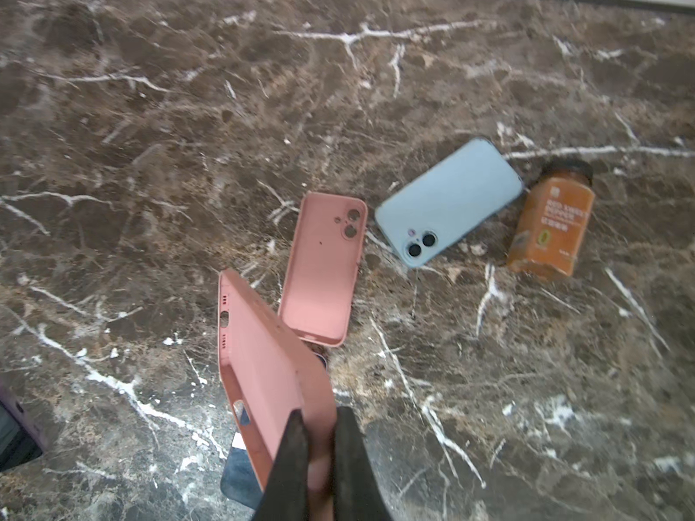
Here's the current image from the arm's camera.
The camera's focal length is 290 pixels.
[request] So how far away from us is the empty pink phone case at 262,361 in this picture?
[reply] 134 mm
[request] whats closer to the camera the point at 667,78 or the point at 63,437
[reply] The point at 63,437
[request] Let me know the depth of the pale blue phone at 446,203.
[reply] 321 mm
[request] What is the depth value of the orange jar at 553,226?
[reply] 281 mm
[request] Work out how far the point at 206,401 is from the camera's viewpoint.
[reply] 292 mm
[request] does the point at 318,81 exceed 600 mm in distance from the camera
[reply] No
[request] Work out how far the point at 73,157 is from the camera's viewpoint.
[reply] 342 mm
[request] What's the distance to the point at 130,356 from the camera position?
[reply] 300 mm
